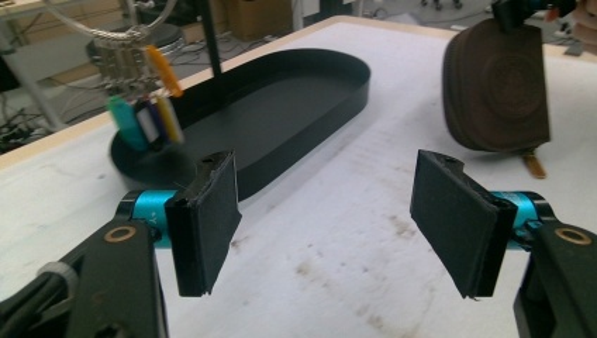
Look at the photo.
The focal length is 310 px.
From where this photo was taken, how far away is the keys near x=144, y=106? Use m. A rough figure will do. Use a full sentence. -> The camera sees the keys near x=144, y=106 at a depth of 0.26 m.
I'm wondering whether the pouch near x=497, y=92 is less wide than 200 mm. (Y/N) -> Y.
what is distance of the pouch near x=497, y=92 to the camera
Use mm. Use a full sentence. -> From the lens, the pouch near x=497, y=92 is about 245 mm away.
